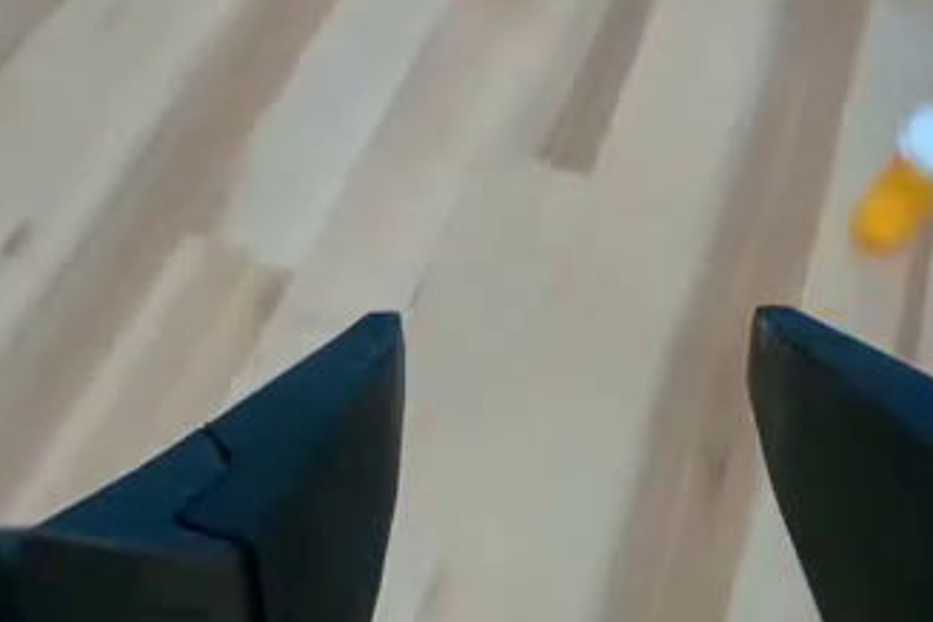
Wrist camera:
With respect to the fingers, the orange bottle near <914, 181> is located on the right.
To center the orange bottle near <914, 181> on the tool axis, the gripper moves 0.136 m right and 0.050 m down.
